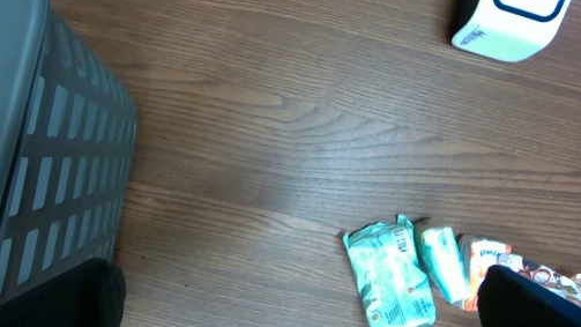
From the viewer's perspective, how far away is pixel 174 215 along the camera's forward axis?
397 millimetres

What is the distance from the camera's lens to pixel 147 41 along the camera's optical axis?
1.291 ft

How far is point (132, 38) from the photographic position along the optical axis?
39.2cm

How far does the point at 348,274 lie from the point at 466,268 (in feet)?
0.41

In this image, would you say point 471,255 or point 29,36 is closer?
point 29,36

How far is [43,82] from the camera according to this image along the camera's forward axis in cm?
16.5

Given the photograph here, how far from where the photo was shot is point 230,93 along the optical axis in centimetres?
40.1

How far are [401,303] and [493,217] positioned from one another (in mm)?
150

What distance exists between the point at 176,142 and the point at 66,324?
330mm

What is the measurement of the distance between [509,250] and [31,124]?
17.16 inches

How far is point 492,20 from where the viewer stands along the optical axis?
1.183 ft

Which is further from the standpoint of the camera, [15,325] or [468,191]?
[468,191]

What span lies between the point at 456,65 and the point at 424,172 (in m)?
0.13

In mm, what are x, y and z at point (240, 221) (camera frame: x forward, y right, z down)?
(403, -52, 61)

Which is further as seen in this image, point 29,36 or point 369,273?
point 369,273

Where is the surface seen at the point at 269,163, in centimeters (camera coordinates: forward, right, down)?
(40.5, -2.2, 0.0)

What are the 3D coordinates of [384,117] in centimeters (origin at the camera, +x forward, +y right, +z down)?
(41.5, 10.5, -5.2)

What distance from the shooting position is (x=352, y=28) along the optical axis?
0.41 meters

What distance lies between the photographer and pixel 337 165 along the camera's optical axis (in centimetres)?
41.1

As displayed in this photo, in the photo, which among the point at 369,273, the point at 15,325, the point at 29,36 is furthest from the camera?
the point at 369,273

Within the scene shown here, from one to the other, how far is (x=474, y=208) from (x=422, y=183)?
69mm

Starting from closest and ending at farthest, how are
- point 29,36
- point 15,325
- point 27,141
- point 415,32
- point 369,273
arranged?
point 15,325, point 29,36, point 27,141, point 369,273, point 415,32

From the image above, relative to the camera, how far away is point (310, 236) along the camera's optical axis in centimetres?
40.9
